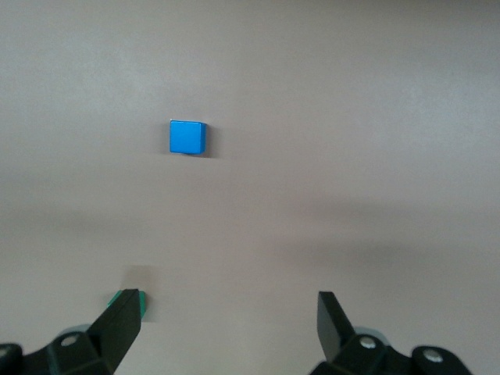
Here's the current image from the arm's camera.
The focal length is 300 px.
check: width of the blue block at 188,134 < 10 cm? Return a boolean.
True

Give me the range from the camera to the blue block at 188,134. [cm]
48.1 cm.

